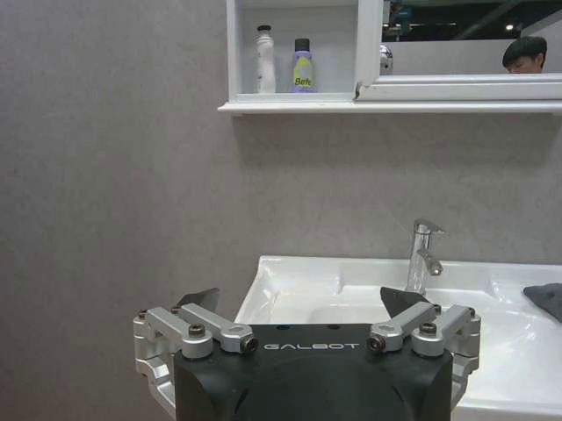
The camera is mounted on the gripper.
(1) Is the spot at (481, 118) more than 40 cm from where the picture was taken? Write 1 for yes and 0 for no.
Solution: 1
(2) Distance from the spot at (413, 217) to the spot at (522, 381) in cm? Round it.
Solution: 40
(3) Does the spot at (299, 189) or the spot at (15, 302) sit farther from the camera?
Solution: spot at (15, 302)
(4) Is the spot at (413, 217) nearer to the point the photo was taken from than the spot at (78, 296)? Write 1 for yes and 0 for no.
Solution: 1
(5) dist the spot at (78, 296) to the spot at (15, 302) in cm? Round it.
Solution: 22
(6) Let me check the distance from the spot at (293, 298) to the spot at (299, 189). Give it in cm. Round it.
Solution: 27
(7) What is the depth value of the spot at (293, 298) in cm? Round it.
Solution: 83
